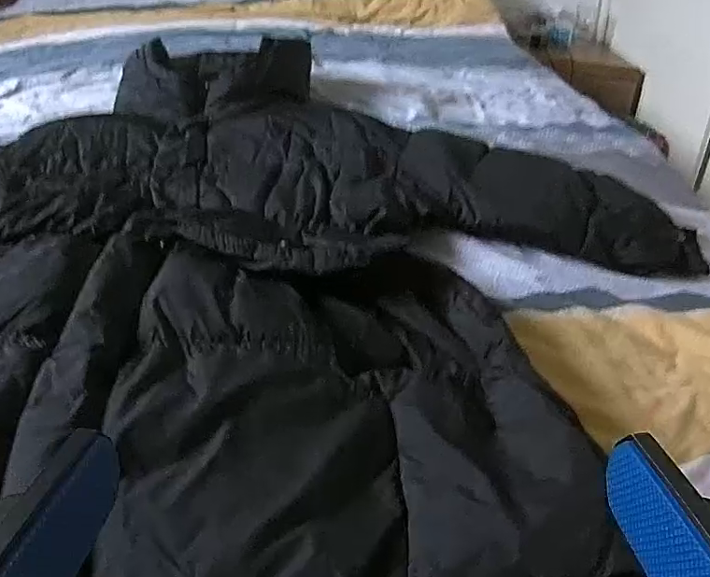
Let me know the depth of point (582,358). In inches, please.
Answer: 17 inches
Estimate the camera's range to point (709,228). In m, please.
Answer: 0.64 metres
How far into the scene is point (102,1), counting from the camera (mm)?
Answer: 1399 millimetres
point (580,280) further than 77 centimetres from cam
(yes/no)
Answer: no
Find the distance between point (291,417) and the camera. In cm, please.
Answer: 32 centimetres
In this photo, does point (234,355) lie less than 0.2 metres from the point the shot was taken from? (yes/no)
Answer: no
